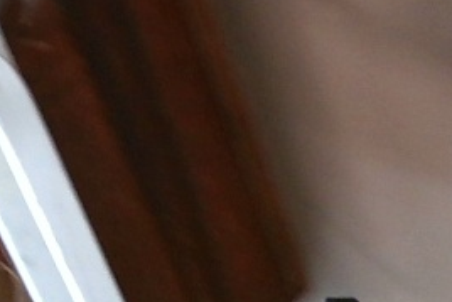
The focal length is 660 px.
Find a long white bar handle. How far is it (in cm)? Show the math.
Location: (26, 206)
Edge pixels: (6, 246), (84, 210)
Size in pixels = sqrt((84 - 6)**2 + (246 - 210)**2) = 86 px
True size ~ 3.3 cm
Distance from the camera = focal length * true size / size in pixels = 660 * 3.3 / 86 = 25.3 cm
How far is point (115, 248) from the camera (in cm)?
32.3
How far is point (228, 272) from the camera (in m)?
0.400
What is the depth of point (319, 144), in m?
0.361
